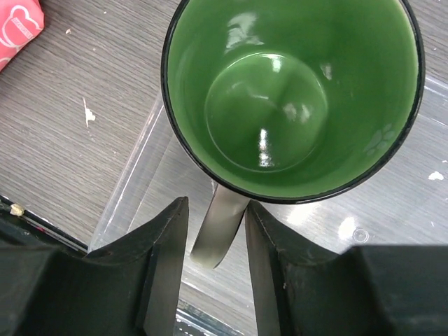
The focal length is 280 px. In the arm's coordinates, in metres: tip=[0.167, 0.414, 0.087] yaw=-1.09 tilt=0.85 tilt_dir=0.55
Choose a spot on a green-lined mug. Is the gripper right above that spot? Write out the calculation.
Green-lined mug: pixel (292, 96)
Spot straight below the gripper: (216, 204)
Error right in the image ≈ 0.046 m
Error up in the image ≈ 0.064 m
Image right, in the arm's axes = (cos(yaw), sin(yaw)) = (cos(-1.09), sin(-1.09)) = (0.462, -0.887)
Image up, in the arm's axes = (-sin(yaw), cos(yaw)) = (0.887, 0.462)
Move = error right × image right + error up × image up = 0.046 × (0.462, -0.887) + 0.064 × (0.887, 0.462) = (0.078, -0.011) m
Target = tip + move = (0.167, 0.414) + (0.078, -0.011) = (0.245, 0.403) m
Distance to move = √(0.078² + (-0.011)²) = 0.079 m
Lined up (within 0.02 m)? 0.079 ≥ 0.02, so no
